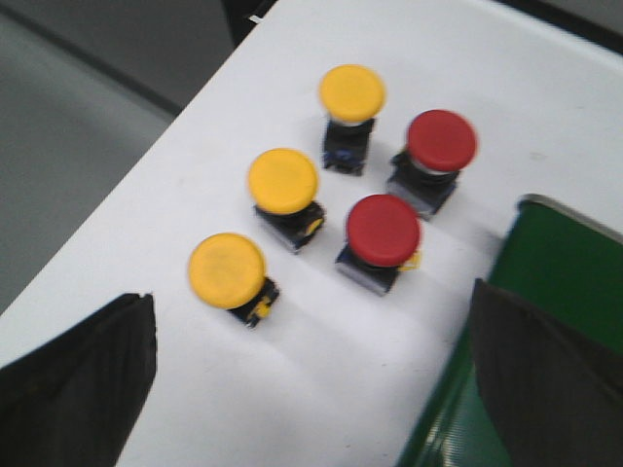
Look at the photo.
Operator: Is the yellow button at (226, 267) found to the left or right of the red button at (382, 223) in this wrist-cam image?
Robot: Left.
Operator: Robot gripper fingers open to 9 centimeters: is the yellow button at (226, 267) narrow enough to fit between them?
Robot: Yes.
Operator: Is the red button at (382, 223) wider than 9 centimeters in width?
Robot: No.
